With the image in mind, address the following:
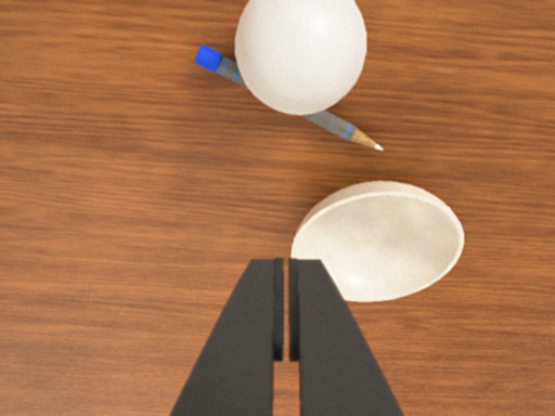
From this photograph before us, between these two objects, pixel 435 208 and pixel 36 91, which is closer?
pixel 36 91

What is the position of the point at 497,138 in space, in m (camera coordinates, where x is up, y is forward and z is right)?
(0.045, 0.271, 0.142)

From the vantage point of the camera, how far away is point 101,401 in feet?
1.921

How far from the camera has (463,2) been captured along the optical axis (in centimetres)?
21.4

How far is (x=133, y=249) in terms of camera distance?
35.5 cm

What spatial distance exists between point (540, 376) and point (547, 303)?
0.168 metres

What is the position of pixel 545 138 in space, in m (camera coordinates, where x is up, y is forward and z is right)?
(0.045, 0.270, 0.174)

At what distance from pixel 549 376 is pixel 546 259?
0.245m

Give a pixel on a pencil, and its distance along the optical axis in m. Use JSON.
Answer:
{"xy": [321, 118], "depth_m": 0.251}

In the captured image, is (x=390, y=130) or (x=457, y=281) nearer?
(x=390, y=130)

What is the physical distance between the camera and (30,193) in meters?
0.312

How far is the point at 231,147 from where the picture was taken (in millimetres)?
280

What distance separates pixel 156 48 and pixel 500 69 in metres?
0.195

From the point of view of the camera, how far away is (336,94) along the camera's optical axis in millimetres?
191

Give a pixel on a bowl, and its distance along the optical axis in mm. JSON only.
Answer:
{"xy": [381, 239], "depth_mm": 335}

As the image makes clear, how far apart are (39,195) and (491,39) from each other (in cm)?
31.8

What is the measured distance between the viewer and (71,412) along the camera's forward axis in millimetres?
616

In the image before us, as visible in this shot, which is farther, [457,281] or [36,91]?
[457,281]

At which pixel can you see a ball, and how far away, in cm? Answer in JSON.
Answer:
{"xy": [300, 52], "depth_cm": 17.2}

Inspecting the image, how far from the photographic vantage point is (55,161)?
0.953 ft
